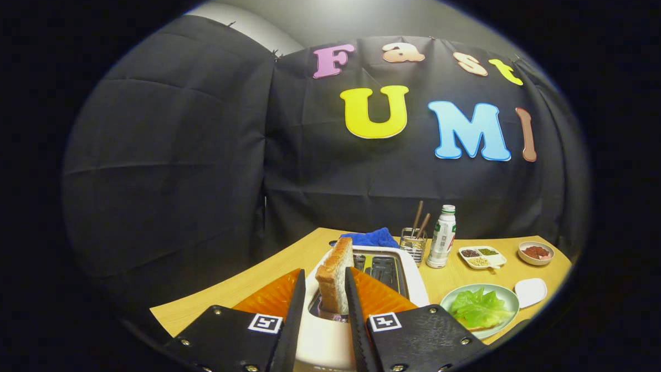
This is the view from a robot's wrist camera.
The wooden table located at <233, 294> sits twenty-nine centimetres from the camera.
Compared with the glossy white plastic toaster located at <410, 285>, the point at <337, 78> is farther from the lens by sixty-five centimetres.
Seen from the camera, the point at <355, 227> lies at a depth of seventy-eight centimetres.
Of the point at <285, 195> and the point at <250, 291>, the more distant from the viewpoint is the point at <285, 195>.
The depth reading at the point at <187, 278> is forty-nine centimetres.
